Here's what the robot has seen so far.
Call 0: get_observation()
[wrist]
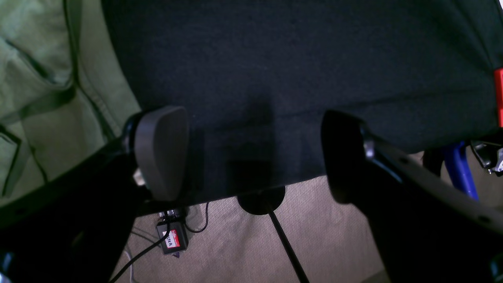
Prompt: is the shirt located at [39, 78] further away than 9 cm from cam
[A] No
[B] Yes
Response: B

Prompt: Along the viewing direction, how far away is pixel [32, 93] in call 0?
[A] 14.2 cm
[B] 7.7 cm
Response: A

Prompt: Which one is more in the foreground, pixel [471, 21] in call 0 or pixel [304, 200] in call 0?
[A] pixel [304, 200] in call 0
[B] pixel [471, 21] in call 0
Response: B

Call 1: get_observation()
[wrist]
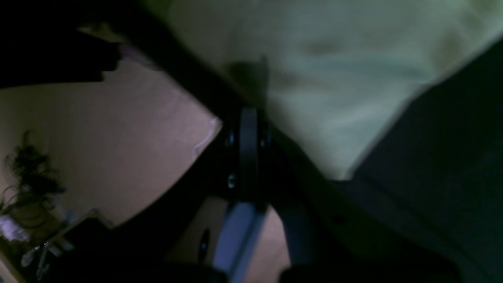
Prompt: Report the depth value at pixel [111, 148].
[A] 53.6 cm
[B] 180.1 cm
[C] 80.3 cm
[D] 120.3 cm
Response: D

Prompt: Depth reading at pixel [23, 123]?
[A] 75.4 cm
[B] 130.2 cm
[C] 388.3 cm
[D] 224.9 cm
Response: B

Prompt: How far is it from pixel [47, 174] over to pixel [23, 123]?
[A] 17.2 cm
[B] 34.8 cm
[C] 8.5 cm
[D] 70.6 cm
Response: B

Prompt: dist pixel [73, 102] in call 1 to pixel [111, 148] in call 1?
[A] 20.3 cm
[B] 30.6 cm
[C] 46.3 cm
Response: B

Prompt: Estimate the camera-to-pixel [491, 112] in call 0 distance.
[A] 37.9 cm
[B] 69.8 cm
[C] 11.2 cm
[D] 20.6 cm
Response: D

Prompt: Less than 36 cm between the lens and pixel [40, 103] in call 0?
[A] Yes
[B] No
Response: A

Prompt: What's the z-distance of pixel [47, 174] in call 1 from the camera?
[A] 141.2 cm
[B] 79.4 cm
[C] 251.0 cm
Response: A

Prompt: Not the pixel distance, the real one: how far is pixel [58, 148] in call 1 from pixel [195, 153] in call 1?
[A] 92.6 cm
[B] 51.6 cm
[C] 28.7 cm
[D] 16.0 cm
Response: A

